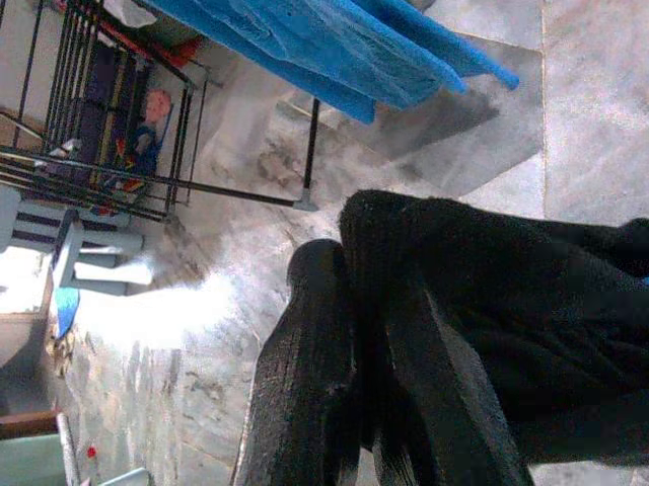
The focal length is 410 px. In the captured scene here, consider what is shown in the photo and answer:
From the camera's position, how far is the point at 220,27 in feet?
1.701

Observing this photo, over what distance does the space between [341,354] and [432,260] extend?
3.3 centimetres

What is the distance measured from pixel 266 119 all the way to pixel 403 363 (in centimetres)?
118.9

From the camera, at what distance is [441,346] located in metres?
0.062

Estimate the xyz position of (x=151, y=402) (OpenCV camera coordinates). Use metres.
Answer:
(-0.613, 0.556, 1.395)

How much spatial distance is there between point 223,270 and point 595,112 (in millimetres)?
984

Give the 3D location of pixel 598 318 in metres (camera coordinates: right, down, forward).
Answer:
(0.077, 0.022, 0.115)

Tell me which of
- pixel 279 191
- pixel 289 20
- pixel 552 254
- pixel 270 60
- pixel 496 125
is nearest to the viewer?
pixel 552 254

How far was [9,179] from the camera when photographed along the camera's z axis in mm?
988

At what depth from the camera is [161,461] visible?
130.0 cm

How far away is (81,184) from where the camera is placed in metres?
1.097

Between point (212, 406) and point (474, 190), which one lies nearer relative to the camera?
point (474, 190)

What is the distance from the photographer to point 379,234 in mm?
74

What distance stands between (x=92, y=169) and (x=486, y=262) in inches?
35.36

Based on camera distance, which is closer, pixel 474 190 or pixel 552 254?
pixel 552 254

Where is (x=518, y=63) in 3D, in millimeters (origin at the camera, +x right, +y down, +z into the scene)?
(343, -324, 735)

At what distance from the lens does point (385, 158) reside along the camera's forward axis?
890 millimetres

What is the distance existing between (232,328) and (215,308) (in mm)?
108

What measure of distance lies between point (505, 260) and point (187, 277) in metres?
1.360

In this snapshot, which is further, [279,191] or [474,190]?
[279,191]

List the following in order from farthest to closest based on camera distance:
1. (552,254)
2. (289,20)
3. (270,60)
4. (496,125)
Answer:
(496,125)
(270,60)
(289,20)
(552,254)

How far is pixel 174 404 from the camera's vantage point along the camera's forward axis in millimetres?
1298

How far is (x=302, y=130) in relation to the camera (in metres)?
1.062
